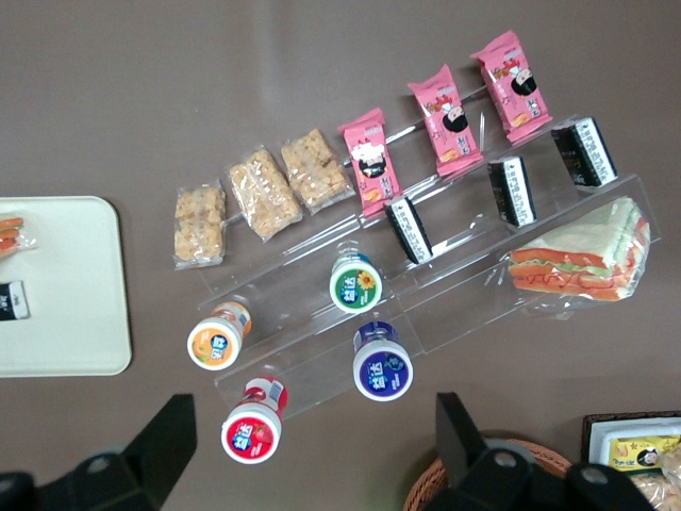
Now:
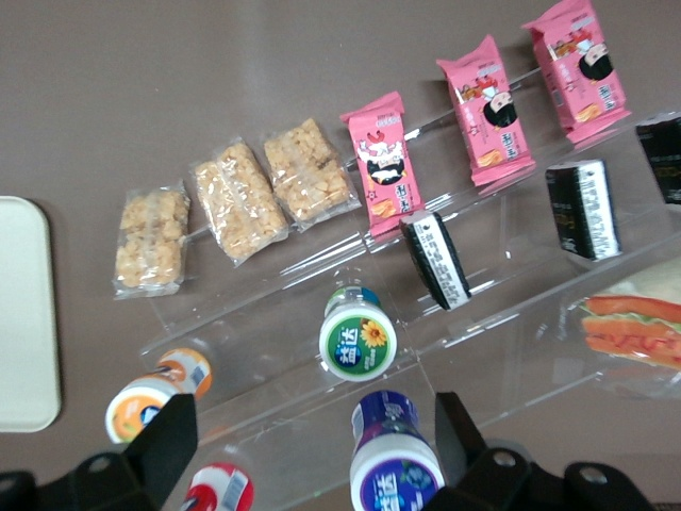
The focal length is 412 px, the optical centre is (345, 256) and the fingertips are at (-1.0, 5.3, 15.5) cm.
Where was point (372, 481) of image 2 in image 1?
[367, 367]
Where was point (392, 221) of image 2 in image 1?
[378, 205]
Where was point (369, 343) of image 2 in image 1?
[363, 286]
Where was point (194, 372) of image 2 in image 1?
[240, 317]
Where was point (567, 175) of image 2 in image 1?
[498, 167]
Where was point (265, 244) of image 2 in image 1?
[285, 224]
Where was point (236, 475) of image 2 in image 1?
[275, 382]
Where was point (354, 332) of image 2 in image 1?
[353, 279]
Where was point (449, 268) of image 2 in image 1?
[417, 235]
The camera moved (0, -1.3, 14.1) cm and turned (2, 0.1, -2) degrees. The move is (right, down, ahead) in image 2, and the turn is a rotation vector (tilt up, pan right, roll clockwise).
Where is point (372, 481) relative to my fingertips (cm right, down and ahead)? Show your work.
Match in image 1: (367, 367)
Lens distortion: small
With the camera's turn undone = (367, 367) rotated by (-2, -0.1, 2) degrees = (362, 383)
Parallax in y = 383 - 481 = -98 px
Pixels from centre = 383 - 256 = 127 px
Depth = (focal length × move down - pixels from centre × move ahead) / parallax = (412 × (-1.3) - 127 × 14.1) / (-98) = (-535.6 - 1790.7) / (-98) = -2326.3 / (-98) = 23.7 cm
Right of the camera ≈ 1.6 cm
Down from the camera ≈ 13.1 cm
Offset = (right, down, depth) - fingertips = (1.6, 13.1, 23.7) - (-1.0, 5.3, 15.5) = (2.6, 7.8, 8.2) cm
Between the fingers? no
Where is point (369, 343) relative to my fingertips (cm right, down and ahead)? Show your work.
Match in image 1: (363, 286)
Lens distortion: small
With the camera's turn undone = (363, 286) rotated by (-2, -0.1, 2) degrees = (361, 301)
Parallax in y = 301 - 343 = -42 px
Pixels from centre = 301 - 256 = 45 px
Depth = (focal length × move down - pixels from centre × move ahead) / parallax = (412 × (-1.3) - 45 × 14.1) / (-42) = (-535.6 - 634.5) / (-42) = -1170.1 / (-42) = 27.9 cm
Right of the camera = (x - centre x) × depth / focal length = (369 - 345) × 27.9 / 412 = 1.6 cm
Down from the camera = (y - centre y) × depth / focal length = (343 - 256) × 27.9 / 412 = 5.9 cm
Offset = (right, down, depth) - fingertips = (1.6, 5.9, 27.9) - (-1.0, 5.3, 15.5) = (2.6, 0.6, 12.4) cm
Between the fingers? no
